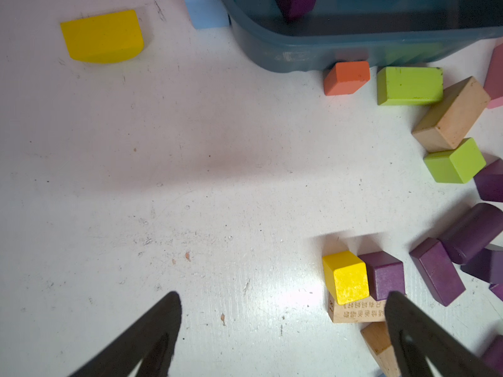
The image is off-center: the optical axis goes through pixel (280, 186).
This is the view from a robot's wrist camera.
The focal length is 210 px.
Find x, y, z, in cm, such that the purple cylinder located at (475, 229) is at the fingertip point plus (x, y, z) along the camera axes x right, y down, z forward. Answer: (18.3, -1.1, 10.5)
